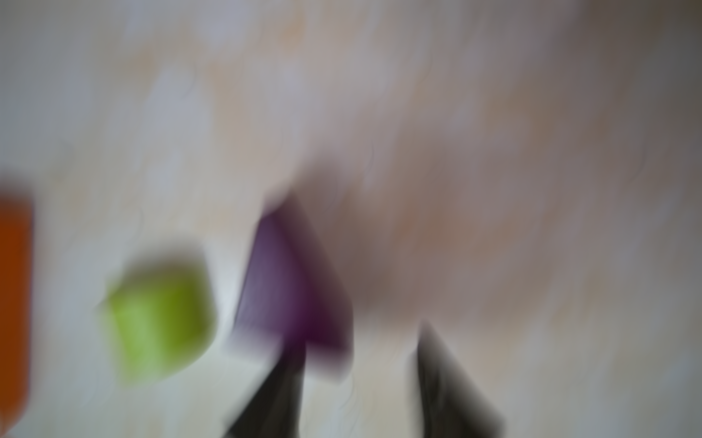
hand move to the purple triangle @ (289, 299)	Left 2.1 cm, then up 2.9 cm, then back 0.2 cm
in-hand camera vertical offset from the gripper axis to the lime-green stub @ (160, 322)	Up 1.3 cm
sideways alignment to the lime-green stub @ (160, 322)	Left 7.3 cm
